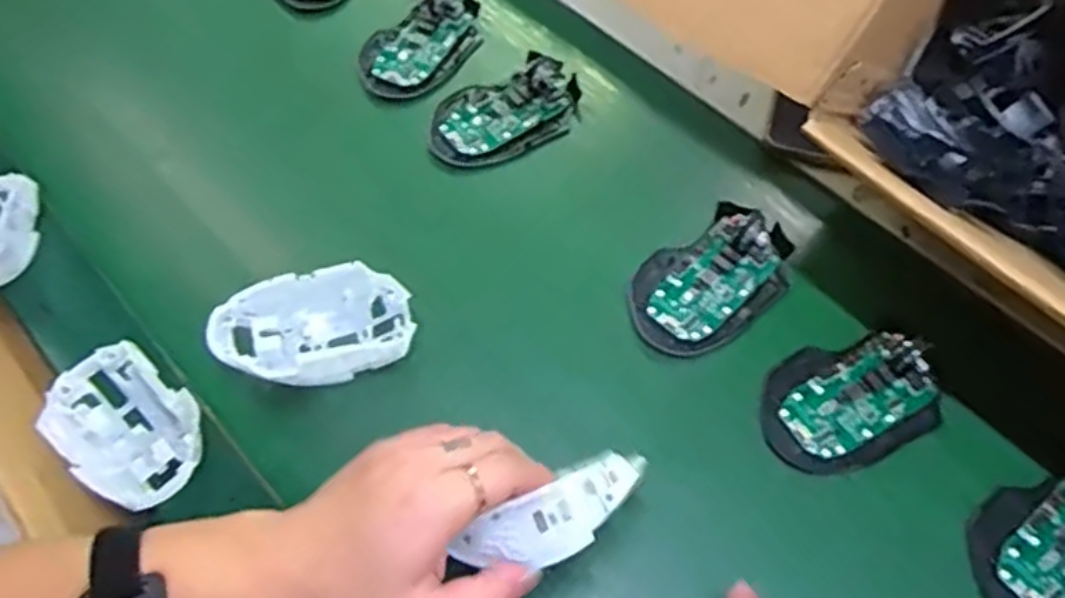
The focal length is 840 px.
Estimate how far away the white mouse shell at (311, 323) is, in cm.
50.5
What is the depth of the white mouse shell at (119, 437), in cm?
47.8
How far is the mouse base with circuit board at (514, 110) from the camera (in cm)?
60.4
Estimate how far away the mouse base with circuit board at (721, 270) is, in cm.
52.6
